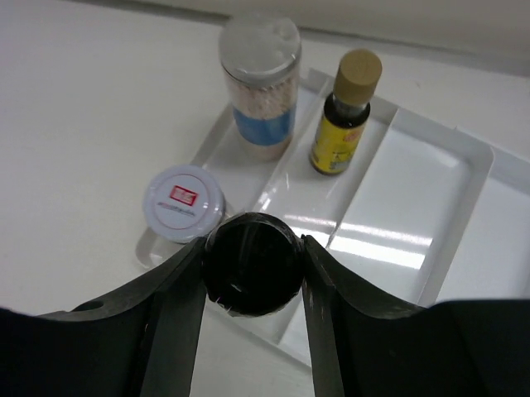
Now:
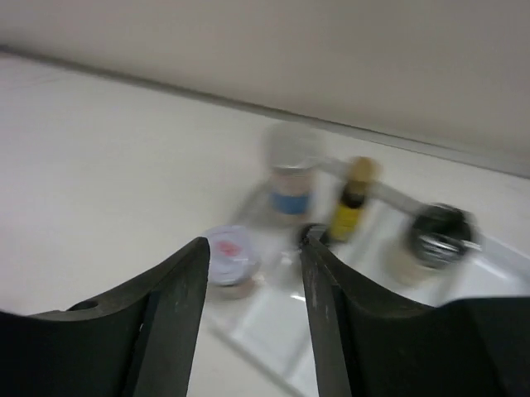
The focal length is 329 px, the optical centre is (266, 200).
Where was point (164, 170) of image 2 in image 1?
[100, 104]
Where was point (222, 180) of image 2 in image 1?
[176, 111]
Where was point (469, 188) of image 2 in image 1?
[483, 99]
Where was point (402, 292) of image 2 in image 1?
[409, 230]
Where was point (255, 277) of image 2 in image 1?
hidden
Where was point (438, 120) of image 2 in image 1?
[447, 10]
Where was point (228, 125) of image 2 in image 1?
[178, 38]
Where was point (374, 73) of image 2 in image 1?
out of view
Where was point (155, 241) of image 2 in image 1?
[98, 194]
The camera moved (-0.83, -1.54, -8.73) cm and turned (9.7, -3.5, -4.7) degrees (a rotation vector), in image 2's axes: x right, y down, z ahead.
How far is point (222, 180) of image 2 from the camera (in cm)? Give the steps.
Match in image 1: (176, 111)
Lens distortion: small
Corrected for the turn = (176, 111) rotated by (-9.7, 3.5, 4.7) degrees = (205, 164)
Shift in x = 205 − 222 = -17 px
Pixels from centre = 205 − 266 = -61 px
Depth = (focal length × move right − pixels from centre × move ahead) / shift = (329 × (-0.83) − (-61) × (-8.73)) / (-17) = (-273.07 − 532.53) / (-17) = -805.6 / (-17) = 47.4 cm
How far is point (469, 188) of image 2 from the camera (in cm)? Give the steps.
Match in image 1: (483, 99)
Lens distortion: small
Corrected for the turn = (483, 99) rotated by (-9.7, 3.5, 4.7) degrees = (511, 173)
Shift in x = 511 − 469 = 42 px
Pixels from centre = 511 − 266 = 245 px
Depth = (focal length × move right − pixels from centre × move ahead) / shift = (329 × (-0.83) − 245 × (-8.73)) / 42 = (-273.07 − (-2138.85)) / 42 = 1865.78 / 42 = 44.4 cm
